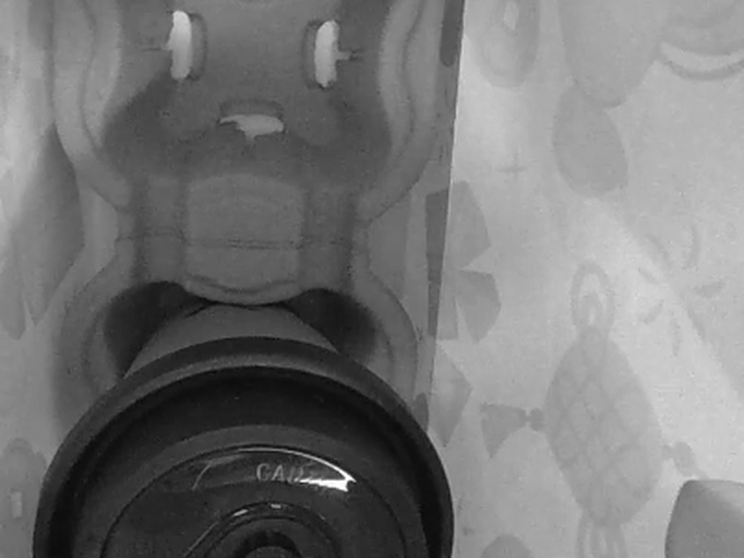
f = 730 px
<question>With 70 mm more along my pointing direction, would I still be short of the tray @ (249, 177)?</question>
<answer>yes</answer>
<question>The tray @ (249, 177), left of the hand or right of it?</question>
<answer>left</answer>
